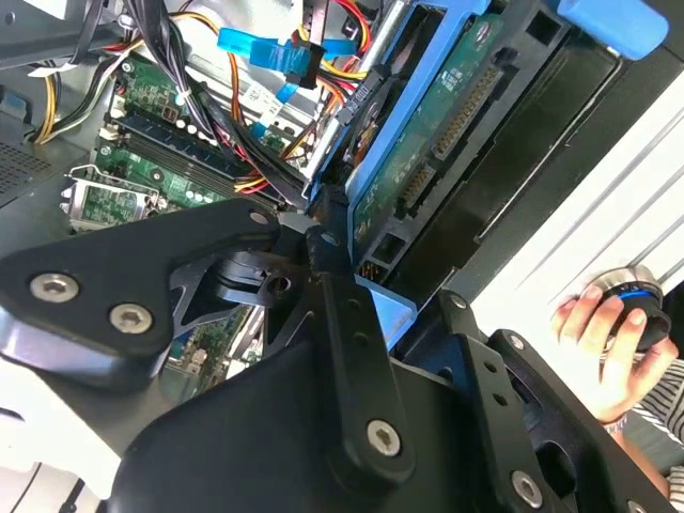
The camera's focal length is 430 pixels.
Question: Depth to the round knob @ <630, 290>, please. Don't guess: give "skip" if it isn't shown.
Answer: It's 15.5 inches away.

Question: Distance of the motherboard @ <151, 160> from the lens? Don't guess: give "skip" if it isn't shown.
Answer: It's roughly 13.4 inches from the lens.

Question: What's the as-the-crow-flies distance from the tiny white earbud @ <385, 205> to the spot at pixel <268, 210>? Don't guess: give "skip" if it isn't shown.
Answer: skip

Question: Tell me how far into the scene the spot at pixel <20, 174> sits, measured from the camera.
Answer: Somewhere near 11.6 inches.

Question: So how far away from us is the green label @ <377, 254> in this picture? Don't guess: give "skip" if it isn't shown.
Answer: skip

